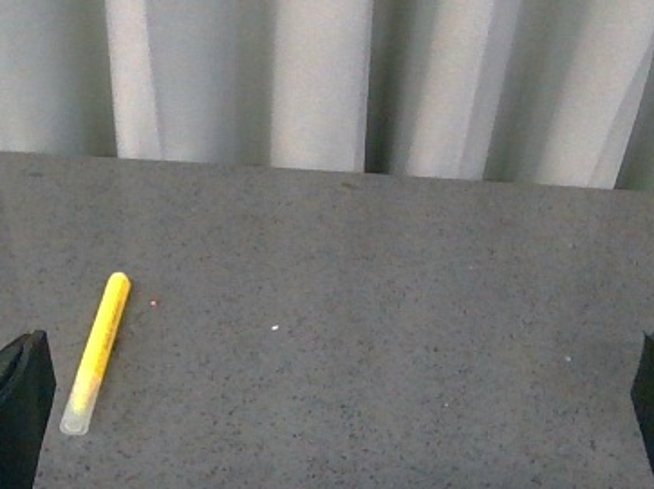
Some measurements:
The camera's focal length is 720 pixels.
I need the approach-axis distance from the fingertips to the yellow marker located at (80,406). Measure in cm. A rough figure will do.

22cm

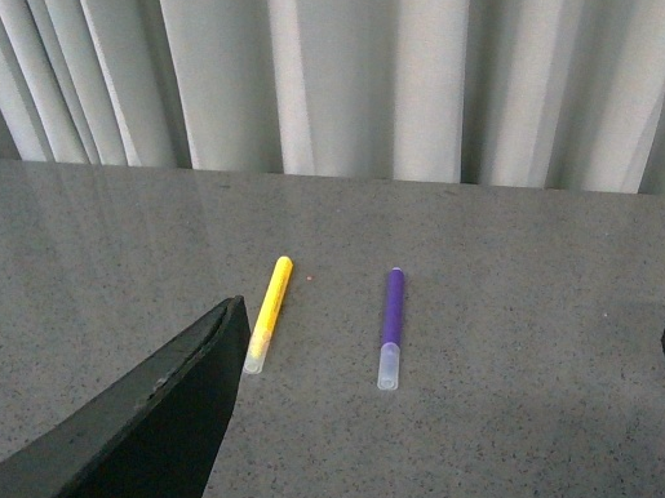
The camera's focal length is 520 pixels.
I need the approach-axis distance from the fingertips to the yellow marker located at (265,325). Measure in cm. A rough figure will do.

24cm

